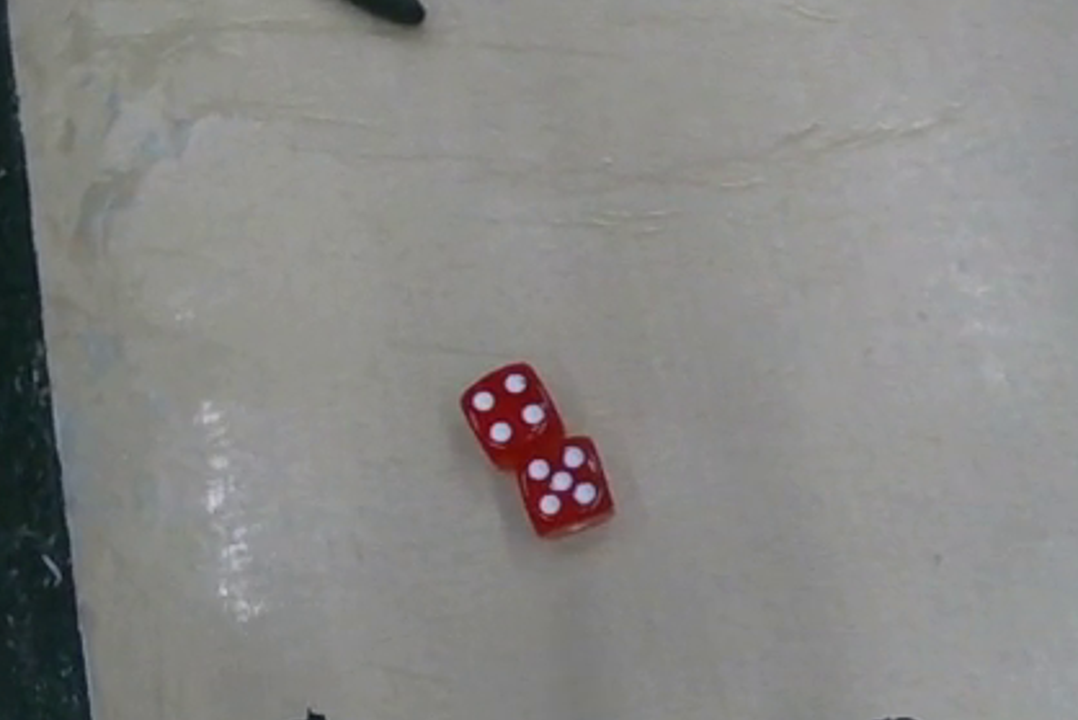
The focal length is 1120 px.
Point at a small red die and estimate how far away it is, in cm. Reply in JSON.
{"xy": [563, 476], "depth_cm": 23.0}
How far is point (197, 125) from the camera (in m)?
0.268
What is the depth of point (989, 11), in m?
0.266
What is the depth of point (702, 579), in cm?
24.2
